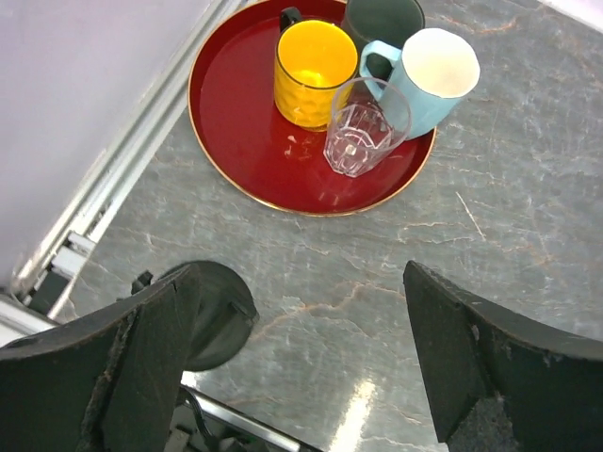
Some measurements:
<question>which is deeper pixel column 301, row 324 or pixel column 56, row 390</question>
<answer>Pixel column 301, row 324.</answer>
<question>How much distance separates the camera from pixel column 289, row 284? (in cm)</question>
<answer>40.7 cm.</answer>
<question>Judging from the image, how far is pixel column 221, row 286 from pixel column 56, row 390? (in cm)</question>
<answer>32.3 cm.</answer>
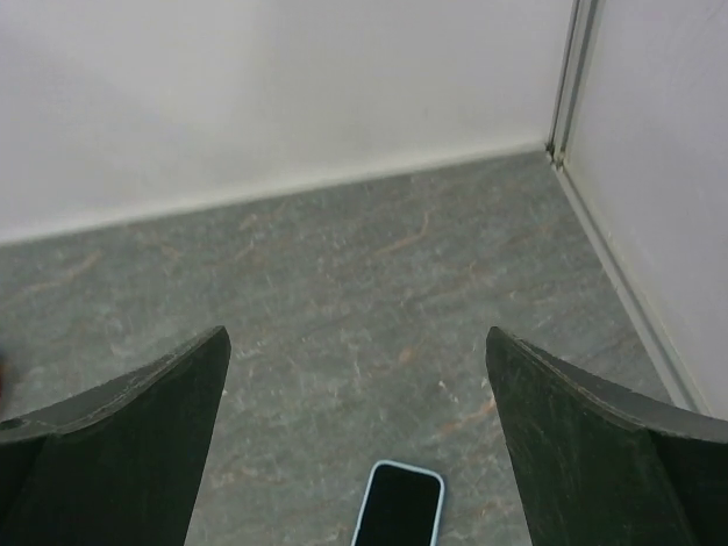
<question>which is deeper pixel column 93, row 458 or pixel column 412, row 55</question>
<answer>Pixel column 412, row 55.</answer>
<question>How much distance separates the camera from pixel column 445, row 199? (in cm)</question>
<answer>70.4 cm.</answer>
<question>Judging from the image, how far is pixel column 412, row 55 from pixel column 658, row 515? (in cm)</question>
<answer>67.4 cm.</answer>
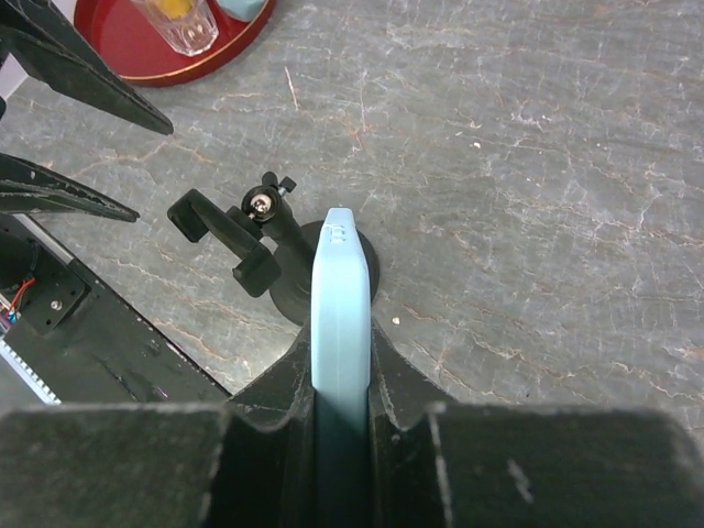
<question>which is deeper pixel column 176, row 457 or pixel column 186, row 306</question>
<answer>Pixel column 186, row 306.</answer>
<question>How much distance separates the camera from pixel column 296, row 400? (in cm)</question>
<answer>7.9 cm.</answer>
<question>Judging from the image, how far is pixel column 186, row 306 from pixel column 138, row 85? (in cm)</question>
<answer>31.2 cm.</answer>
